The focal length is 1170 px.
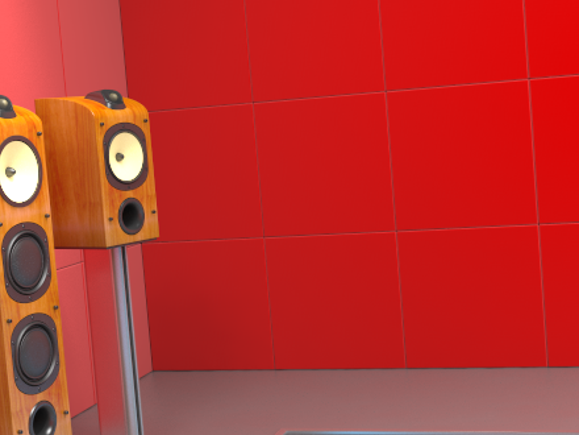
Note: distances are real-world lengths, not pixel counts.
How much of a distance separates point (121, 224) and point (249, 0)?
145 centimetres

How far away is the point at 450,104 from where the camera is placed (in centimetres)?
408

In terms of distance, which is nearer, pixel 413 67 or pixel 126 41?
pixel 413 67

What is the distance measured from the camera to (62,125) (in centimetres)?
310

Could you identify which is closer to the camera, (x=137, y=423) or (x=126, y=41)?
(x=137, y=423)

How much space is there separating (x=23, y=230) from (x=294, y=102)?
5.88 ft

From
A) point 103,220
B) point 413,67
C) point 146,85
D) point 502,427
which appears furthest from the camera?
point 146,85

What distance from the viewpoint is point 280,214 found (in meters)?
4.31

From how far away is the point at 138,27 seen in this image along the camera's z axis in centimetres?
439

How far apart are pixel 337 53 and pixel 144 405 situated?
4.64 feet

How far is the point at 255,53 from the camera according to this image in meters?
4.27

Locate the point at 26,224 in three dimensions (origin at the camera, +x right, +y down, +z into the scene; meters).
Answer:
(-0.60, 0.02, 2.64)

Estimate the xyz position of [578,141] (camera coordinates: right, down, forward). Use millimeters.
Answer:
(978, -257, 3971)

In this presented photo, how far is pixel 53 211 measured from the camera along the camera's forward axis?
316cm

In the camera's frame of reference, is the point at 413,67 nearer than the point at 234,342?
Yes

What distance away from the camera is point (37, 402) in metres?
2.65

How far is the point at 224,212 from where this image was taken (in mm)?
4372

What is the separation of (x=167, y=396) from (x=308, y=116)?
1118 mm

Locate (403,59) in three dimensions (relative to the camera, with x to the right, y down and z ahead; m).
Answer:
(0.40, -0.56, 4.12)

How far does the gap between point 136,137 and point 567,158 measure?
160 cm

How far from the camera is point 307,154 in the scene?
4.26 m

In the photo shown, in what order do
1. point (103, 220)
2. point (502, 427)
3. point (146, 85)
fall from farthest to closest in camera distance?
point (146, 85)
point (502, 427)
point (103, 220)

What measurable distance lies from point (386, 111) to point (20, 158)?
180 cm
